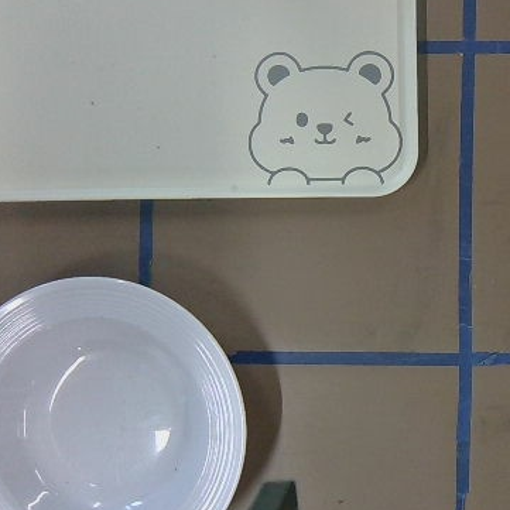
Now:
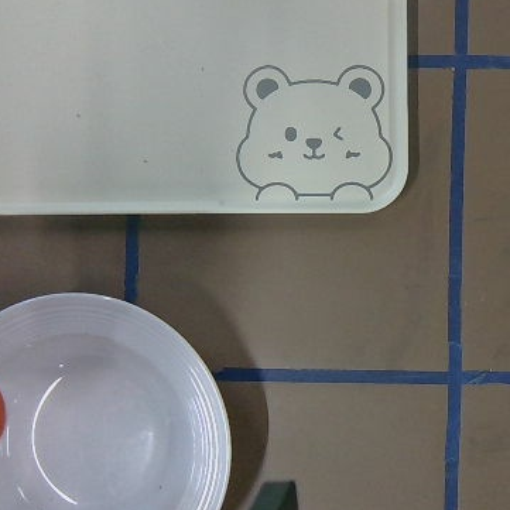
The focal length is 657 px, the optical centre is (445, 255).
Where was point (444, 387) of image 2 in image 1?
[455, 368]
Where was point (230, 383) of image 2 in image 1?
[245, 366]
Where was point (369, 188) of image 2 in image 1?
[379, 172]
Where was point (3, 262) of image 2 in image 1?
[19, 247]
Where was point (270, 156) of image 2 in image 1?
[282, 141]
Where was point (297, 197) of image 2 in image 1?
[308, 181]
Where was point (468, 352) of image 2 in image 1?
[478, 334]
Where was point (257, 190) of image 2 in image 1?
[269, 174]
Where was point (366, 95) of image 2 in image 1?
[376, 81]
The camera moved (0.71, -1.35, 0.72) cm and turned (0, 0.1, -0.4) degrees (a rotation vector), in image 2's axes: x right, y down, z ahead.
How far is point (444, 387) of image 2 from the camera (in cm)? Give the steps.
In image 1: (455, 368)
Lens distortion: small
Without the rotation = (455, 368) rotated by (0, -0.1, 0.4) degrees = (453, 368)
Parallax in y = 368 - 387 = -19 px
Pixels from centre = 368 - 255 = 113 px
Depth = (focal length * move down - pixels from centre * move ahead) / parallax = (657 * (-1.35) - 113 * 0.72) / (-19) = (-886.95 - 81.36) / (-19) = -968.31 / (-19) = 51.0 cm
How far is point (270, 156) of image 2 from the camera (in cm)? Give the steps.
In image 1: (282, 141)
Lens distortion: small
Without the rotation = (282, 141) rotated by (0, -0.1, 0.4) degrees = (282, 140)
Parallax in y = 140 - 156 = -16 px
Pixels from centre = 140 - 255 = -115 px
Depth = (focal length * move down - pixels from centre * move ahead) / parallax = (657 * (-1.35) - (-115) * 0.72) / (-16) = (-886.95 - (-82.8)) / (-16) = -804.15 / (-16) = 50.3 cm
